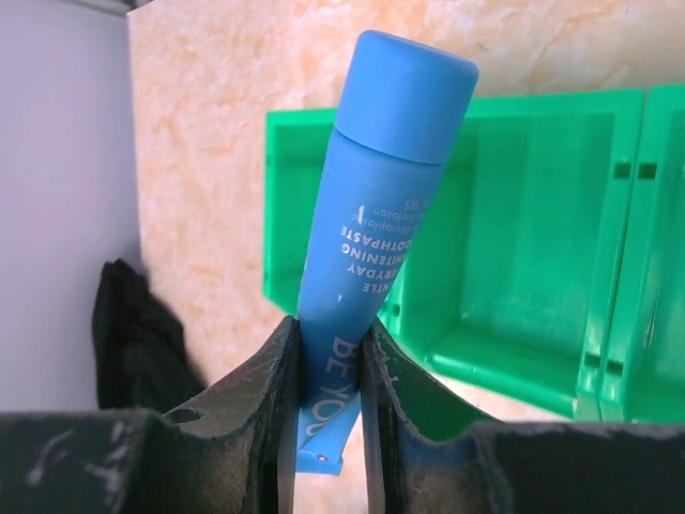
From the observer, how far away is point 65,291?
623 millimetres

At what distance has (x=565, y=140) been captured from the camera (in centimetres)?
28.2

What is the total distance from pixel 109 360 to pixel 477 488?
690mm

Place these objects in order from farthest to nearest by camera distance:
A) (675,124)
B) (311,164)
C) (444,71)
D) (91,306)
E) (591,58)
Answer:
1. (91,306)
2. (311,164)
3. (591,58)
4. (675,124)
5. (444,71)

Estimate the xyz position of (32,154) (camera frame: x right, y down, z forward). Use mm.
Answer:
(-387, -128, 576)

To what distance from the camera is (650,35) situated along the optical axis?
0.253m

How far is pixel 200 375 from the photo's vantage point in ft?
1.928

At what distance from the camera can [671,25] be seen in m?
0.246

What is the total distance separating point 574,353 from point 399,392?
0.252 m

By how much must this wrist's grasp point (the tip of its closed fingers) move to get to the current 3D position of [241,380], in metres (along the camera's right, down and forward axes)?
(-0.017, 0.003, -0.058)

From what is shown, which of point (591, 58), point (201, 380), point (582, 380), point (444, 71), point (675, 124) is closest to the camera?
point (444, 71)

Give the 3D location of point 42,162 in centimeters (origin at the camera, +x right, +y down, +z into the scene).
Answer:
(-38.0, -12.0, 58.5)

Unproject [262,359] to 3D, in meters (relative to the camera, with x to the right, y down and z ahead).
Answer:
(-0.018, 0.023, 0.103)

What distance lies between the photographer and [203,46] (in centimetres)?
51.0

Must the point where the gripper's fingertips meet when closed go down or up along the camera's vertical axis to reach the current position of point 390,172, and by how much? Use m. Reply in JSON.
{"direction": "up", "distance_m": 0.040}

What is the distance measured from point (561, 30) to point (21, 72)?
0.597m

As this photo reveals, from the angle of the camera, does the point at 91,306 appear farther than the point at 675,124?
Yes

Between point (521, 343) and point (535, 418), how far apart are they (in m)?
0.053

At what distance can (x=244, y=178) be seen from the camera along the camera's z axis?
19.25 inches

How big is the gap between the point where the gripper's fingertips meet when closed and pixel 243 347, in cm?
39.9

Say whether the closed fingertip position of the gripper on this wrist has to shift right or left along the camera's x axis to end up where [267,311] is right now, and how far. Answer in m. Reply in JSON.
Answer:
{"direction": "left", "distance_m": 0.077}

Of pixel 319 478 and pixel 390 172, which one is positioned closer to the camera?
pixel 390 172

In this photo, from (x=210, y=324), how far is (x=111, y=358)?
177 mm

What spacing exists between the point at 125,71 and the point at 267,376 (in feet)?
2.254

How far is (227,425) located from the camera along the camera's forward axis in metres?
0.066

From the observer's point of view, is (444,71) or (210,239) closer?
(444,71)

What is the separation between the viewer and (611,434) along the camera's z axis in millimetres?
33
